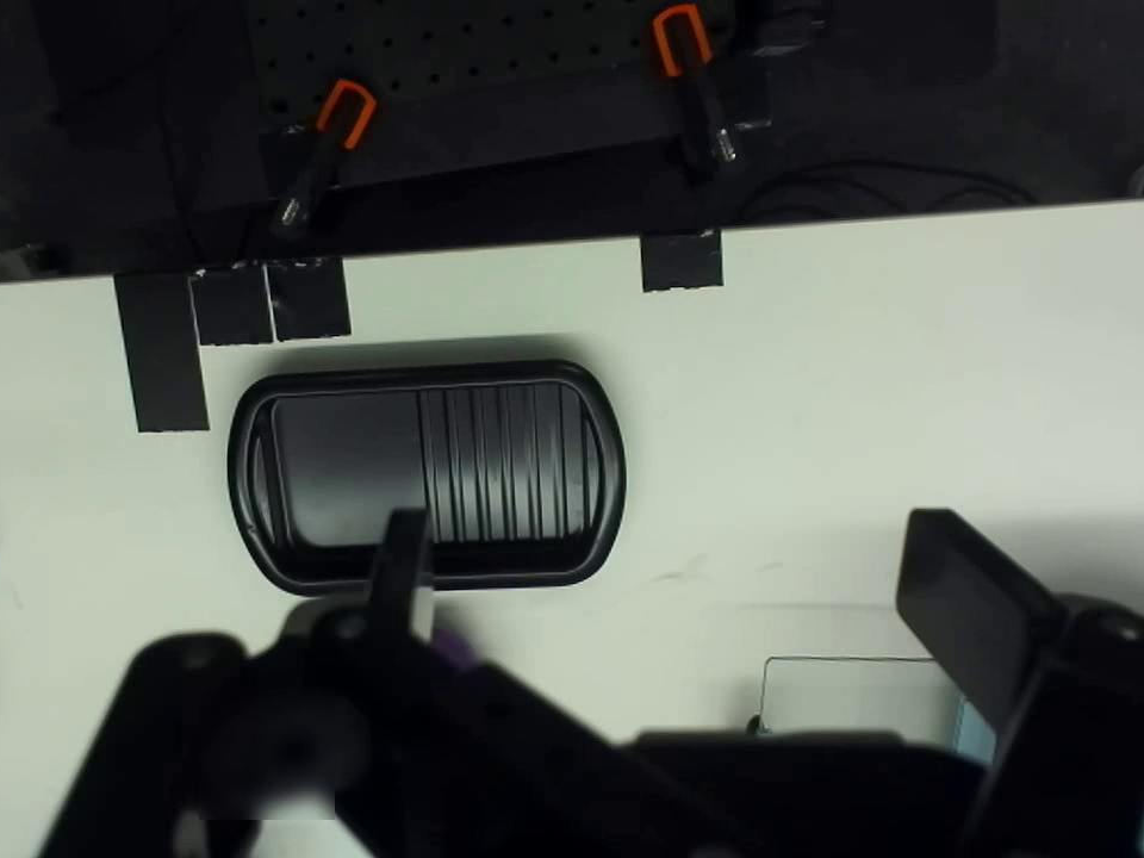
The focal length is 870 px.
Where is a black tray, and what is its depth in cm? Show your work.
Position in the image: (479, 442)
Edge pixels: (230, 486), (624, 470)
Size in the image = √((624 − 230)² + (486 − 470)²) = 394 px
Real size ≈ 26.1 cm
Distance = focal length × real size ÷ size in the image = 870 × 26.1 ÷ 394 = 57.6 cm
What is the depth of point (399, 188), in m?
0.639
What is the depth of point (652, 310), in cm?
55.4
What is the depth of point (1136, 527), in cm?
57.7
